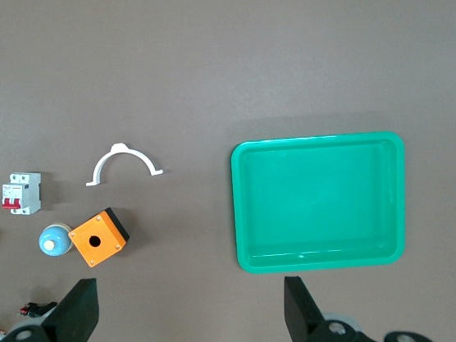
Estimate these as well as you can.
1. Give your best guess for how wide the green tray at pixel [320, 199] is. (in centimeters) Leave out the unit.
33.2
